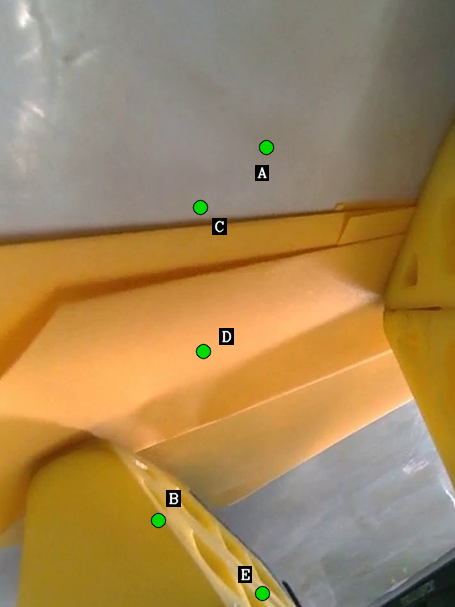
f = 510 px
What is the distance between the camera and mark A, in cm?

6.3cm.

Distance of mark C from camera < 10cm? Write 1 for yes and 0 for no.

1

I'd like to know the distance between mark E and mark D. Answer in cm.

4.3cm.

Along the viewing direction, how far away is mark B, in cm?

7.3cm.

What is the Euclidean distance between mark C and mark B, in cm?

4.5cm.

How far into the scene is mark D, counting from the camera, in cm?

8.4cm.

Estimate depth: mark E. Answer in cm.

8.6cm.

